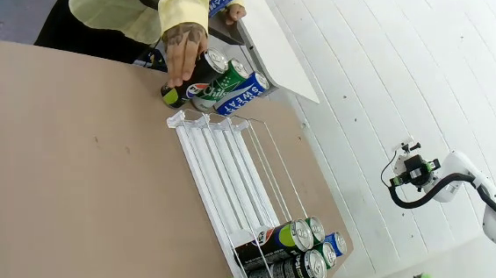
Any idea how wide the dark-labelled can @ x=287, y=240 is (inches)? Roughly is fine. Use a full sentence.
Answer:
The span of the dark-labelled can @ x=287, y=240 from edge to edge is 2 in.
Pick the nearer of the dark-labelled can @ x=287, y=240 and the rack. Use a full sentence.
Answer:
In this photo, of the dark-labelled can @ x=287, y=240 and the rack, the one closer to the camera is the dark-labelled can.
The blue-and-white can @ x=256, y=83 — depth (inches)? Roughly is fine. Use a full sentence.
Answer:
The camera is separated from the blue-and-white can @ x=256, y=83 by 26 in.
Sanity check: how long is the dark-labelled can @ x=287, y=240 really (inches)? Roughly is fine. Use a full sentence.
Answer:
In real life, the dark-labelled can @ x=287, y=240 is about 5 in long.
